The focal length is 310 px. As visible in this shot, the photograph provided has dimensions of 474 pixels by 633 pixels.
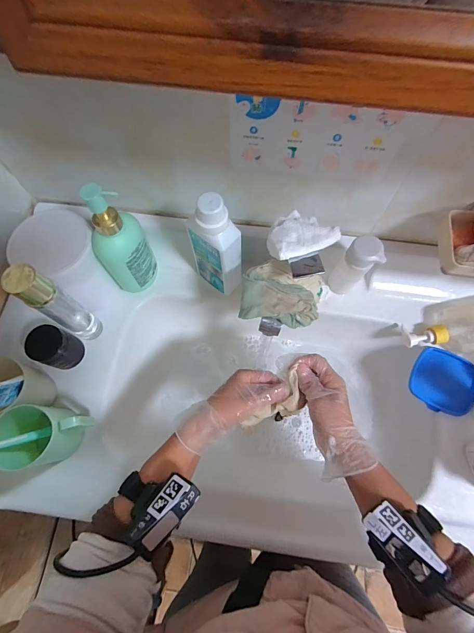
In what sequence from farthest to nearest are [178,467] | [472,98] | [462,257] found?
[462,257]
[178,467]
[472,98]

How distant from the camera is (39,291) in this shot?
37.9 cm

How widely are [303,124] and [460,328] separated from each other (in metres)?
0.40

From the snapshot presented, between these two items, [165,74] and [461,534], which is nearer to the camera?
[165,74]

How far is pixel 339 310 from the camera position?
0.57 meters

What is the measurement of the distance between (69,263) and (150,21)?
1.082ft

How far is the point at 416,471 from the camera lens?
0.49m

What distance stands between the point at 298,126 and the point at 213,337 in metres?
0.40

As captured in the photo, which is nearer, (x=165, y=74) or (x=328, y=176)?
(x=165, y=74)

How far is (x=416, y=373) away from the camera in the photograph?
517 mm

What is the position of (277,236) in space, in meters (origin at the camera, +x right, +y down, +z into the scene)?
(0.052, -0.104, 0.403)

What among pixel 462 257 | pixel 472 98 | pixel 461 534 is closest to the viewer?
pixel 472 98

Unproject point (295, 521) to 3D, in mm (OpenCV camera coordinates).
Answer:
(90, 314, 479)

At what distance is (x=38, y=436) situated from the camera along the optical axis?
42.9 cm

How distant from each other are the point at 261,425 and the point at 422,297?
37.1 centimetres

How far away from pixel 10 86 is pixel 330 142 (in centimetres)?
42.4

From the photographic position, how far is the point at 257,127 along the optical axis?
14.71 inches

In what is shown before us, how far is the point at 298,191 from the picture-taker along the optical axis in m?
0.46

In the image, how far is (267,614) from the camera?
240 mm

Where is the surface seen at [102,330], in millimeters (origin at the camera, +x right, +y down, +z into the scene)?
(-233, 24, 540)

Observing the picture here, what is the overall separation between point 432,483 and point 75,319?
1.998 feet

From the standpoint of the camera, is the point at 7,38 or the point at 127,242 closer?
the point at 7,38

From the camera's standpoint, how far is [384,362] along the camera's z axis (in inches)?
23.21
